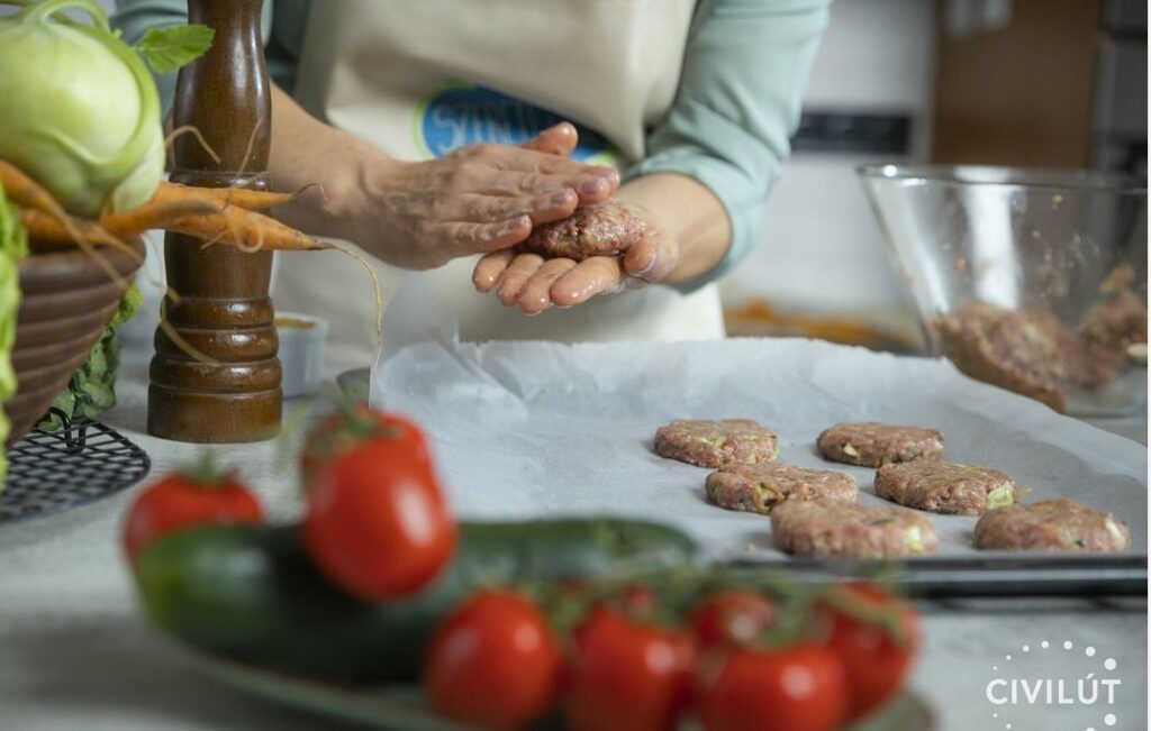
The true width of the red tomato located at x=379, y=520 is 5.1 centimetres.
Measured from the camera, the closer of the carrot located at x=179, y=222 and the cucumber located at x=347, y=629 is the cucumber.
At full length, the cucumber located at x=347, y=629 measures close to 19.5 centimetres.
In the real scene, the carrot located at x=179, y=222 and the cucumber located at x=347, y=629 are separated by 31.5 centimetres, point to point.
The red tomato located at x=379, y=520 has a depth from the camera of 68.1 centimetres.
